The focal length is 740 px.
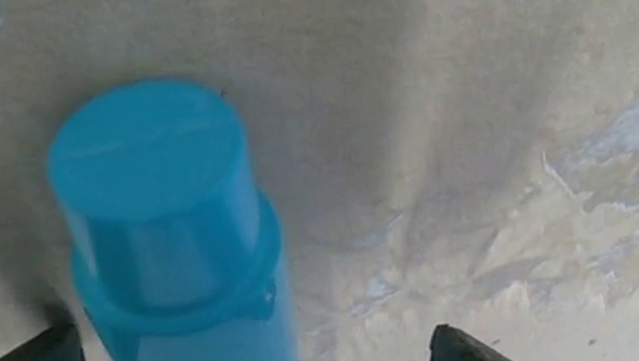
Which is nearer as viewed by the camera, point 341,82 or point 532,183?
point 341,82

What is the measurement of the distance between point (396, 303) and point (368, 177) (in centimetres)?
5.3

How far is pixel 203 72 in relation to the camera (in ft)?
0.338

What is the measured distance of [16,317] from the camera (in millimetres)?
135

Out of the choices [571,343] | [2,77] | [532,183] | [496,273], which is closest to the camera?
[2,77]

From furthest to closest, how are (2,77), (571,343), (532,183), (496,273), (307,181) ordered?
(571,343) > (496,273) > (532,183) > (307,181) > (2,77)

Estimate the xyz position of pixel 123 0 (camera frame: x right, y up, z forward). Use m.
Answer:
(-0.024, 0.022, 0.090)

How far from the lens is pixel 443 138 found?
0.132 metres

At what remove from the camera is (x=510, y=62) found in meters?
0.121

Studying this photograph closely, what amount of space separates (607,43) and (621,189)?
1.96 inches

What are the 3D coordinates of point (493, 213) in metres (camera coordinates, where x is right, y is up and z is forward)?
(0.036, -0.007, 0.157)

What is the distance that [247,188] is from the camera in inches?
3.71

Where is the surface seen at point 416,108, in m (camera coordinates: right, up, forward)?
(0.015, 0.011, 0.123)

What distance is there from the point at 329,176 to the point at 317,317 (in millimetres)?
52

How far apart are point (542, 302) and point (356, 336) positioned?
0.176ft

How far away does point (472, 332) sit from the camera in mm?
204

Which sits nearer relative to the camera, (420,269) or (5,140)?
(5,140)

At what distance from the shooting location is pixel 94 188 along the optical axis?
0.088 m

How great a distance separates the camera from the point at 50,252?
0.405 ft

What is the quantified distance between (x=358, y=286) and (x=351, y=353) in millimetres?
35

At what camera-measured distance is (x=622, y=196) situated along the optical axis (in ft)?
0.550

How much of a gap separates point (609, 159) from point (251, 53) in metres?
0.085
